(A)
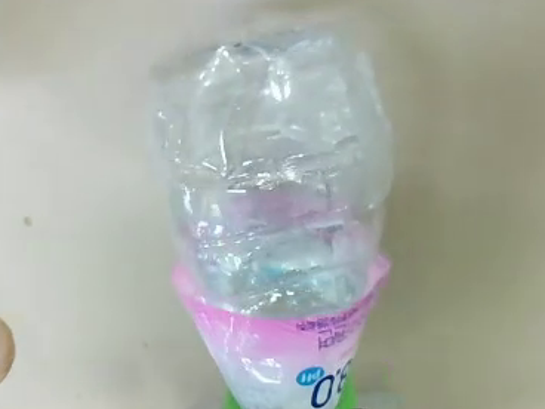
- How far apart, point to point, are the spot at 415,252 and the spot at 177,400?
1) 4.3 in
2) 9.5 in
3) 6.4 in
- 1
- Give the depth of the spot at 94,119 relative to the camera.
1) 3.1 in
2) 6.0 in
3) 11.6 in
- 2
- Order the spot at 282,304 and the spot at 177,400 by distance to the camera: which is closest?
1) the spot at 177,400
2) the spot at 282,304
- 2
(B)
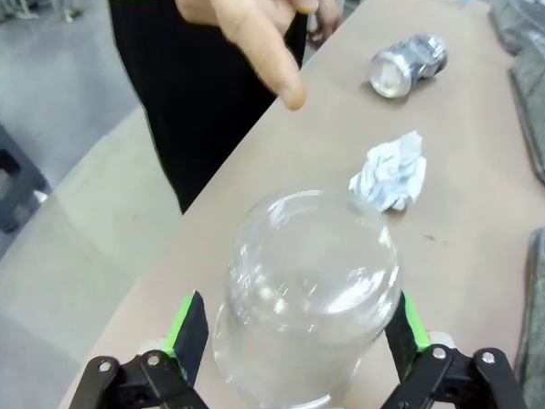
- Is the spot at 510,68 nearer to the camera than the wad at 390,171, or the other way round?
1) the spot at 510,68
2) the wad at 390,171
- 2
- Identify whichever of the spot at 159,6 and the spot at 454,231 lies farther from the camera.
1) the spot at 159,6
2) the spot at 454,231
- 1
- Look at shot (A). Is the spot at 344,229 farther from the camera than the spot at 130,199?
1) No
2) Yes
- 1
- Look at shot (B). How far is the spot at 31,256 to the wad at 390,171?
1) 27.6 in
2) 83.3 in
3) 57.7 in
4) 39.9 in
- 3
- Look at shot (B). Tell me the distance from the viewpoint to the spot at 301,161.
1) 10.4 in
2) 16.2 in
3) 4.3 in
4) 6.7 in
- 1
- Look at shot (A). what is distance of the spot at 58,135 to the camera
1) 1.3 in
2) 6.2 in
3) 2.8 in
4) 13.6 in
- 2
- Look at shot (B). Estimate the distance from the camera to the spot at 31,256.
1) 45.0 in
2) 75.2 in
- 1
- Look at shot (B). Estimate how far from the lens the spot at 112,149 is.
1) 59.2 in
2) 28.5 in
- 1
